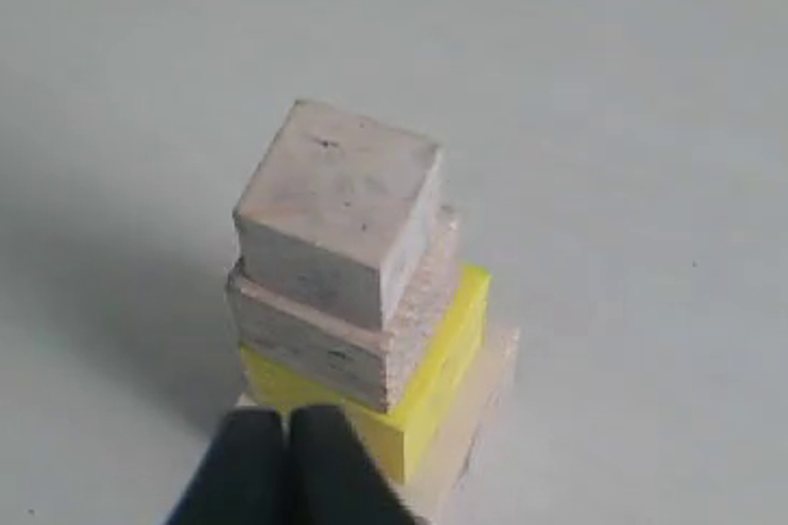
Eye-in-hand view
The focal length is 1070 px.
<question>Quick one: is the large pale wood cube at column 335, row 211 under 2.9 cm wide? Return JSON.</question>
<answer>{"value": false}</answer>
